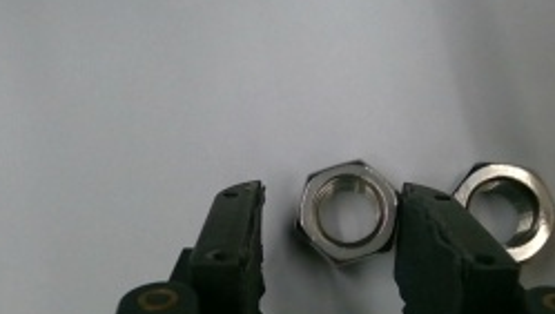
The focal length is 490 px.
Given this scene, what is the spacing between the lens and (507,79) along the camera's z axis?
0.118 meters

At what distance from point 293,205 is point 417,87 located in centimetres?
4.2

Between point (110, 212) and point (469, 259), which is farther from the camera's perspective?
point (110, 212)

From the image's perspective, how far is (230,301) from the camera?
0.068 m

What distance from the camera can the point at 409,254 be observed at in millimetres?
85

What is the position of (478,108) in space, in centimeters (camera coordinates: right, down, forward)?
(4.9, -1.2, 11.7)

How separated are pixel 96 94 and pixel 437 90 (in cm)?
8.8

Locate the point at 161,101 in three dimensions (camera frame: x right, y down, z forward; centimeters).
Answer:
(-3.0, -1.4, 12.7)

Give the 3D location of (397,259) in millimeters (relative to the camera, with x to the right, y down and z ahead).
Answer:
(25, 21, 99)

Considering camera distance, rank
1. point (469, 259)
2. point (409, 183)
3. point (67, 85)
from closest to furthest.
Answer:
point (469, 259), point (409, 183), point (67, 85)

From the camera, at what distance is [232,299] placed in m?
0.068

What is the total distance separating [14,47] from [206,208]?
0.072m

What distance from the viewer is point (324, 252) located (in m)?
0.103

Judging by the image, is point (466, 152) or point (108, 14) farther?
point (108, 14)

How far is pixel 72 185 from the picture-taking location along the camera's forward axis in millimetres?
125

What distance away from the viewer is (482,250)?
0.221 feet

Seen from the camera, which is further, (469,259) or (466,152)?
(466,152)

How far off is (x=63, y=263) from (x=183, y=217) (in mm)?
33

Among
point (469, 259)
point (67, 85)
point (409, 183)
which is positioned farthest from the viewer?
point (67, 85)

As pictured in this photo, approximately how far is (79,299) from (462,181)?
95mm

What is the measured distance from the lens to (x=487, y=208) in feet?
0.361

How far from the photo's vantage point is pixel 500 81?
118mm

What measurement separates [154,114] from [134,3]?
0.108 ft
